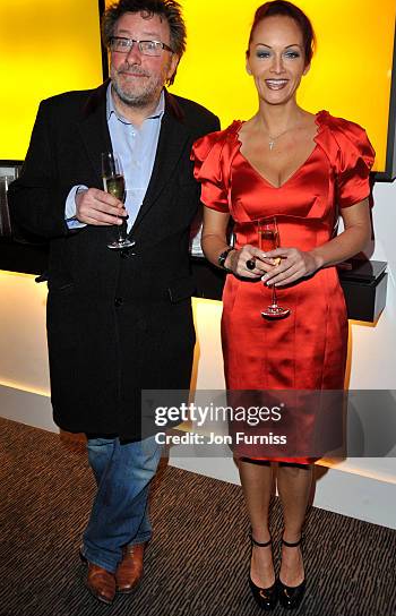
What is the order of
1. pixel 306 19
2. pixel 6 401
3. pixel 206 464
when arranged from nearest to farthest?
pixel 306 19
pixel 206 464
pixel 6 401

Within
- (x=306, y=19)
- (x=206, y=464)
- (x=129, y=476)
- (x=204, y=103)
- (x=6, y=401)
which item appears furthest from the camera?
(x=6, y=401)

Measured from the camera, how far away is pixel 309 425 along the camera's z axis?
2058 mm

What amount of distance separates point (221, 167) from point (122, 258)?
0.41 m

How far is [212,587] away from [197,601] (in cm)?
9

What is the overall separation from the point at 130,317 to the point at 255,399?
49 centimetres

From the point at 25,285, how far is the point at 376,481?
6.73 ft

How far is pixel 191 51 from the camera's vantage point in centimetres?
253

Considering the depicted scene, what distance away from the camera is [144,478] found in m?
2.19

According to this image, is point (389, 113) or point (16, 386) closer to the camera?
point (389, 113)

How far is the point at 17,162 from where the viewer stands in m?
3.10

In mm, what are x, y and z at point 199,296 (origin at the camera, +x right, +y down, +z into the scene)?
(7, -48, 2531)

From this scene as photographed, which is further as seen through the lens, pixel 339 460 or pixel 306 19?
pixel 339 460

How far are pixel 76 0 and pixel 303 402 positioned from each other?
203 cm

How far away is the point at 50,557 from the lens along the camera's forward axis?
2465mm

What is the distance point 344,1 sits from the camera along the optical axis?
218 centimetres

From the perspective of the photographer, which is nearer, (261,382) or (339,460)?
(261,382)

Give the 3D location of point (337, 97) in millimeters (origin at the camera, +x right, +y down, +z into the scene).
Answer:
(513, -771, 2307)

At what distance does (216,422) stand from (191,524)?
22.9 inches

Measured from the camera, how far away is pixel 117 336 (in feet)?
6.57

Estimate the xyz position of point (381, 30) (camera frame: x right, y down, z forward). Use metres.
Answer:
(0.63, -0.95, 2.14)

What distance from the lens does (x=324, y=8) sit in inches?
87.5

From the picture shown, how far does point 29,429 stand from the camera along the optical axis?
11.5 feet
